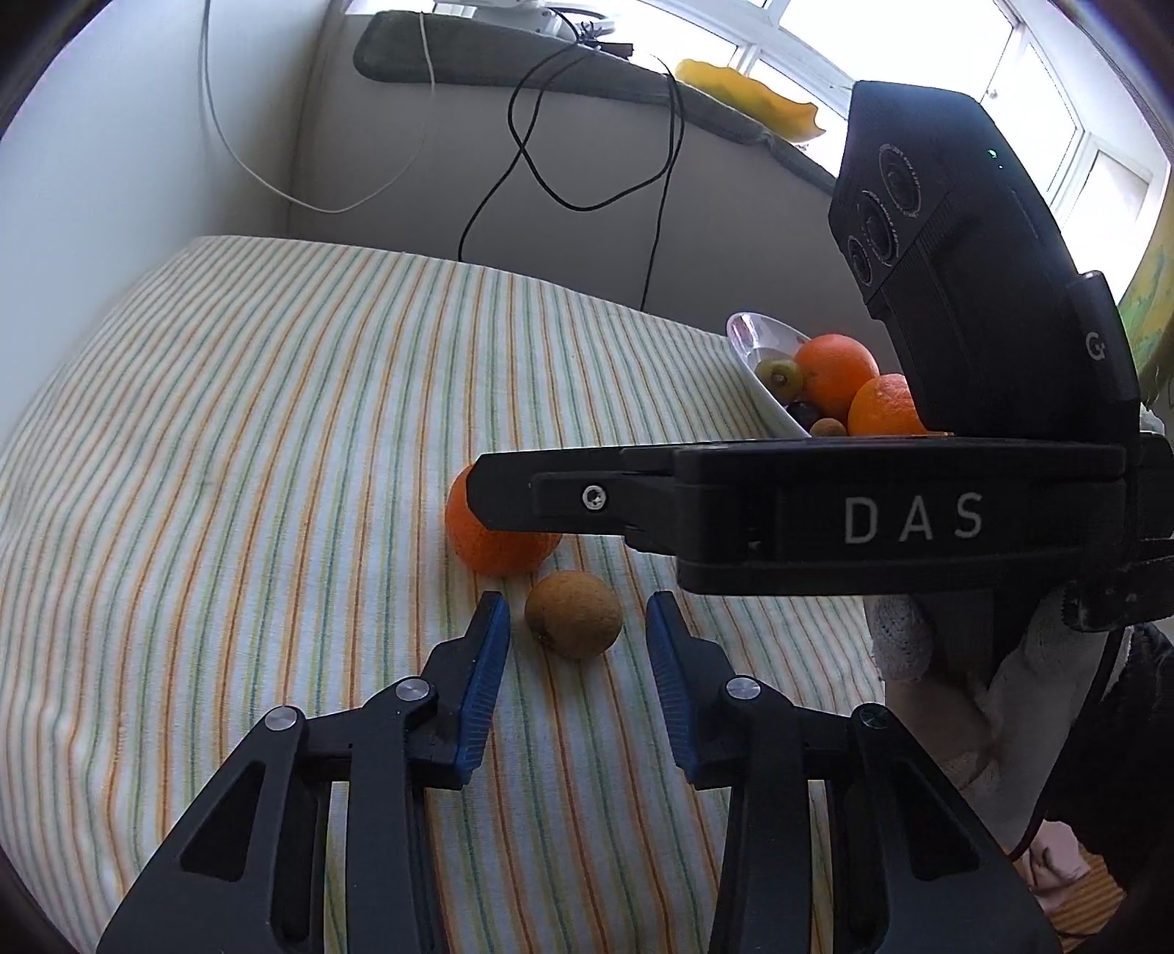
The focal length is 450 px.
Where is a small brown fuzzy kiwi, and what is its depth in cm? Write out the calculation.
Pixel: (572, 610)
Edge pixels: (540, 581), (607, 648)
Size in pixels = √((607 − 540)² + (648 − 581)²) = 95 px
Real size ≈ 2.7 cm
Distance = focal length × real size / size in pixels = 450 × 2.7 / 95 = 12.8 cm
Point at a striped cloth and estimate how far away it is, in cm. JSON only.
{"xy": [221, 492], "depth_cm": 11.6}
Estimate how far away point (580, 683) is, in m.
0.12
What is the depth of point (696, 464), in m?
0.05
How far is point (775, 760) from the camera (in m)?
0.06
